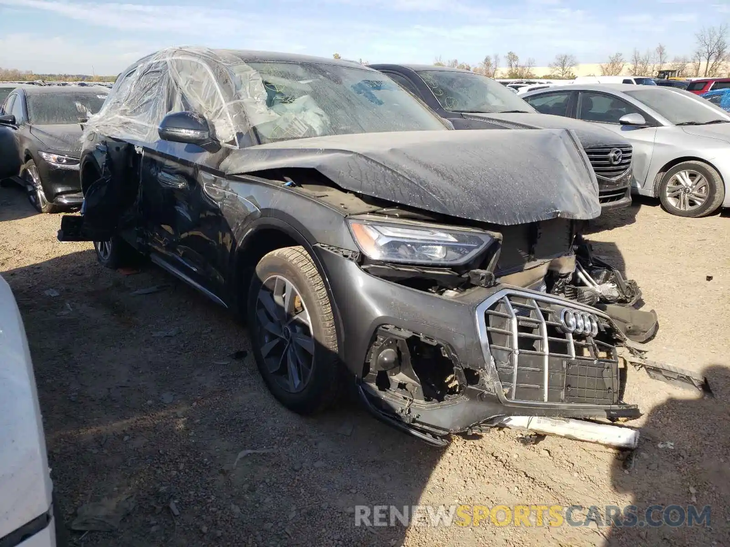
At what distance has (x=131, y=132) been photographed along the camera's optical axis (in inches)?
170

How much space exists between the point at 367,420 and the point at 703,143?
6245 millimetres

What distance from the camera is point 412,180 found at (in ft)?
7.61

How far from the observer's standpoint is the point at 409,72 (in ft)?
21.3

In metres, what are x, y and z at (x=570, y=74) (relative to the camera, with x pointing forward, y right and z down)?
(52.56, 20.47, -19.88)

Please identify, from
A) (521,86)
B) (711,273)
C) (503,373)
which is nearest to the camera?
(503,373)

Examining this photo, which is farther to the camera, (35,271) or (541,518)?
(35,271)

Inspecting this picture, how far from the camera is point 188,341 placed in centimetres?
376

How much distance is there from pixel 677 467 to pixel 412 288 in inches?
60.3

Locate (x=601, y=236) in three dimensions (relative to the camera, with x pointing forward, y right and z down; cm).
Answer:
(610, 273, -42)

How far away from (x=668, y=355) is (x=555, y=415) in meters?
1.79

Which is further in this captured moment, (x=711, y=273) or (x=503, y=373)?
(x=711, y=273)

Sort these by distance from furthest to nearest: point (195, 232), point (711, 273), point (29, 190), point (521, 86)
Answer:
point (521, 86) > point (29, 190) > point (711, 273) > point (195, 232)

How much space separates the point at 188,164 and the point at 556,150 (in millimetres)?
2266

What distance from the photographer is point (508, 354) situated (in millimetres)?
2070

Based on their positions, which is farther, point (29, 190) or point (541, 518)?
point (29, 190)

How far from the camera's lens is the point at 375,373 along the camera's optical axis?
7.55 feet

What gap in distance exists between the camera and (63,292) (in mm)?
4648

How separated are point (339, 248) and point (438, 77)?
16.6 ft

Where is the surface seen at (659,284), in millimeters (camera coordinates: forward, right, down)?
(4629, 2580, 94)

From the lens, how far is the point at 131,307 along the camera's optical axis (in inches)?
171

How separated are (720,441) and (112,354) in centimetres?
361

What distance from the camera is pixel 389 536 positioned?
2.13m
